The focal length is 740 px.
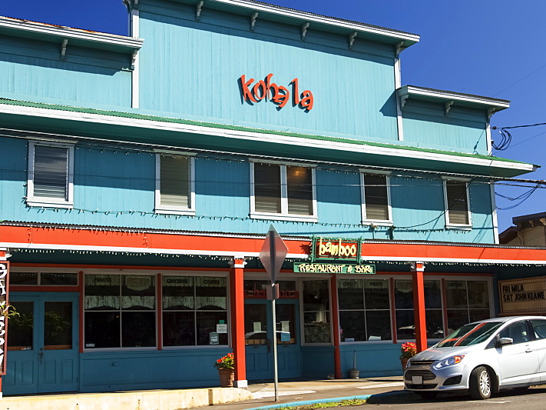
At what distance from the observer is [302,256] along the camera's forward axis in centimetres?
1876

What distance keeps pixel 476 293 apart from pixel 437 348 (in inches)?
343

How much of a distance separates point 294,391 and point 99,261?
569 cm

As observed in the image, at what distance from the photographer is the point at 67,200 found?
17.7 metres

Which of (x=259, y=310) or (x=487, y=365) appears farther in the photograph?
(x=259, y=310)

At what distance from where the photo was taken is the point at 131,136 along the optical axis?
61.3 feet

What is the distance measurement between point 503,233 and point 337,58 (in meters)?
13.0

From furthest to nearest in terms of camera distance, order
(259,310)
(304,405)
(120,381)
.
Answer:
(259,310) → (120,381) → (304,405)

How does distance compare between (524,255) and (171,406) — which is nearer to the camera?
(171,406)

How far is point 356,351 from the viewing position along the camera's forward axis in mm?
21931

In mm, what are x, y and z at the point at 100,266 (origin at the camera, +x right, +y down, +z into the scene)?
(-4332, 1547, 18310)

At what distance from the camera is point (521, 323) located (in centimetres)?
1671

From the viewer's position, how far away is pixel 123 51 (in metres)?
19.5

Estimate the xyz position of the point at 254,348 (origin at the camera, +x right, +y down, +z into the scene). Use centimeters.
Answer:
(-53, 406, 2087)

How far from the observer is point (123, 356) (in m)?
18.3

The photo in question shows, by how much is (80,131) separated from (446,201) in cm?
1177

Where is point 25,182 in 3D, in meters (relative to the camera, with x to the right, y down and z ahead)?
(-5.92, -0.53, 17.32)

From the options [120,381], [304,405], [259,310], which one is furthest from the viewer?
[259,310]

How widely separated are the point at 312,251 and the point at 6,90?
342 inches

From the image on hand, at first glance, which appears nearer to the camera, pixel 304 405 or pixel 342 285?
pixel 304 405

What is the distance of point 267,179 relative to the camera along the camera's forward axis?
2072cm

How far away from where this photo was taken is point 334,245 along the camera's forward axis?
1900cm

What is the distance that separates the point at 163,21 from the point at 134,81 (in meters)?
2.10
